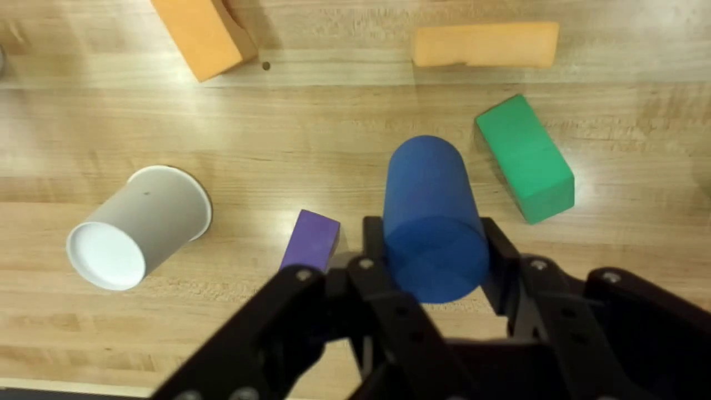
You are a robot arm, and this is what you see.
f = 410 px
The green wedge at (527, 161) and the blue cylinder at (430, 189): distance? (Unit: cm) 16 cm.
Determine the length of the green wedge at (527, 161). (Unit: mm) 97 mm.
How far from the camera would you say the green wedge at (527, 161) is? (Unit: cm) 28 cm.
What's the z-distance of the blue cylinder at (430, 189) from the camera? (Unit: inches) 6 in.
